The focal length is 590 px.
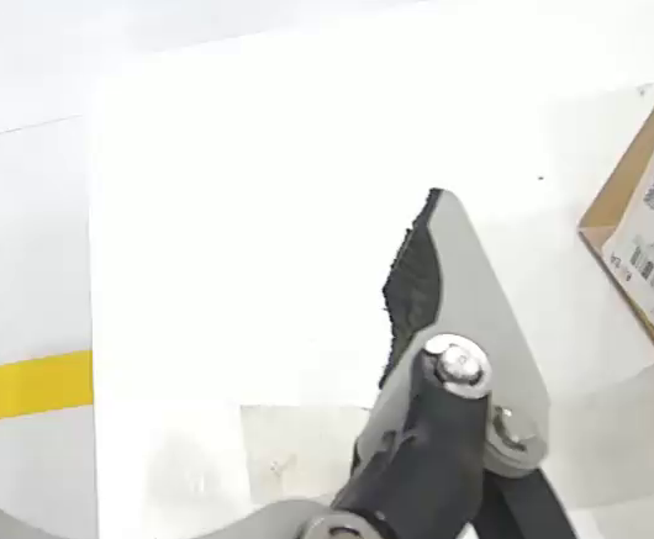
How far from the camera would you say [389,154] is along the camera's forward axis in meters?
0.45

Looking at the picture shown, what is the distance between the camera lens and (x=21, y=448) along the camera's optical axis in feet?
3.17

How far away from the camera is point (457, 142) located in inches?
18.11

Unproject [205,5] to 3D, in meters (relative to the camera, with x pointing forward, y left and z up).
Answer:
(1.515, 0.295, 0.705)

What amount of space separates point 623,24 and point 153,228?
404mm

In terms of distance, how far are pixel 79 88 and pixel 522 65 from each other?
3.767 ft

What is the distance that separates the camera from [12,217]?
1.15m

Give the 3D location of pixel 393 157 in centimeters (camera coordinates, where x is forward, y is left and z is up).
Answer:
(44.7, -4.6, 7.9)

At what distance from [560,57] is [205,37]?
112.5 cm

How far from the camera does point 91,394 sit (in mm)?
1031

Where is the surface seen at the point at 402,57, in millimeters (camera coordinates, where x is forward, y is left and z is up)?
(497, -63, 168)

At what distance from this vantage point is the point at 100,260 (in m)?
0.38

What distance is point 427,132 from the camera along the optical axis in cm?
46.1

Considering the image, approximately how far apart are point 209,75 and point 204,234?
0.524ft

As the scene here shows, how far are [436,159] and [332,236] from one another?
0.10 metres

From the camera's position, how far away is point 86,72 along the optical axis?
1.37 m

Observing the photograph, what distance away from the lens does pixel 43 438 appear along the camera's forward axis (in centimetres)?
98.1
